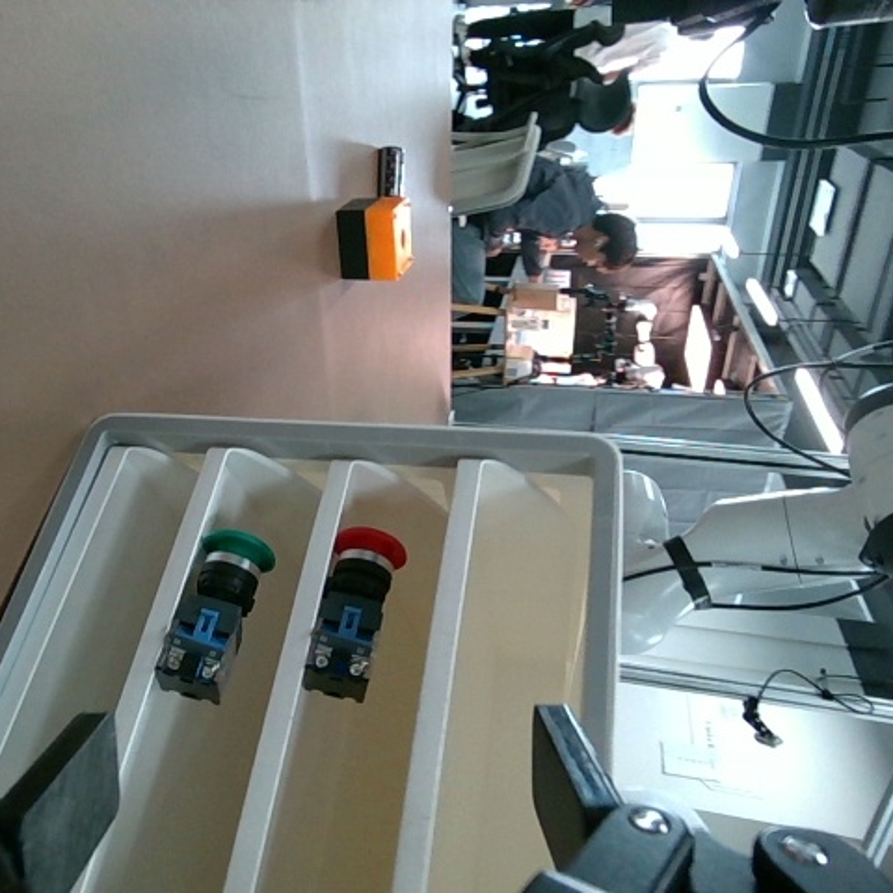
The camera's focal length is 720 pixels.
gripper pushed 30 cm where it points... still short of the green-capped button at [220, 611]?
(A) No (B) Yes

(A) No

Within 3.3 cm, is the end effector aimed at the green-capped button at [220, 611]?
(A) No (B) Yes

(A) No

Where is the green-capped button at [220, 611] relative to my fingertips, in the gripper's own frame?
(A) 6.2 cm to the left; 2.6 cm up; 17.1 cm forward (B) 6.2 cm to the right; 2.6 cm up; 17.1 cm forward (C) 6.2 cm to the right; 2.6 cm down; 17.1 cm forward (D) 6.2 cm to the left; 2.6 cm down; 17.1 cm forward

(D) 6.2 cm to the left; 2.6 cm down; 17.1 cm forward

